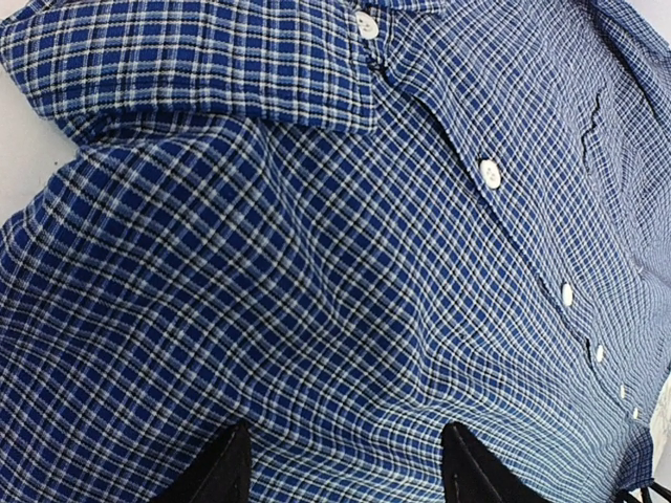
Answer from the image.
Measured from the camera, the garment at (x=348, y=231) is 12 centimeters away.
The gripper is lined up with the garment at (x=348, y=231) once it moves 0 centimeters to the right and 5 centimeters up.
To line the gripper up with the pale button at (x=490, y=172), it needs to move 7 centimeters to the right.
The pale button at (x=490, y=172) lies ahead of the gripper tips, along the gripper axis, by 9 centimeters.
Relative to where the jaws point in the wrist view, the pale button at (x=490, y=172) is 6 centimeters up.
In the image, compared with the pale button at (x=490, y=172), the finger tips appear lower.
